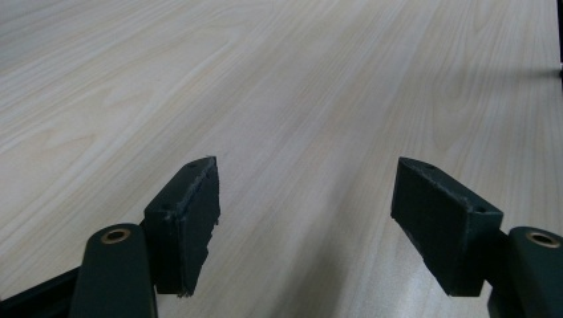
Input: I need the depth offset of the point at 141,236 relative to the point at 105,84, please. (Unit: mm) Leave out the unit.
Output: -112
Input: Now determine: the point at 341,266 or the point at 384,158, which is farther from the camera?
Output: point at 384,158
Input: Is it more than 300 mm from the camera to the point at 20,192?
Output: no
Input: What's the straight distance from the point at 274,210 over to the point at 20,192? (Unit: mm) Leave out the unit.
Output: 118
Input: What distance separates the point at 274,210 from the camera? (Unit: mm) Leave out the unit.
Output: 138
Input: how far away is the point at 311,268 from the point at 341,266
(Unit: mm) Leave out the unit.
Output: 13
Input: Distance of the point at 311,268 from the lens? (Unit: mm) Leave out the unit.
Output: 124
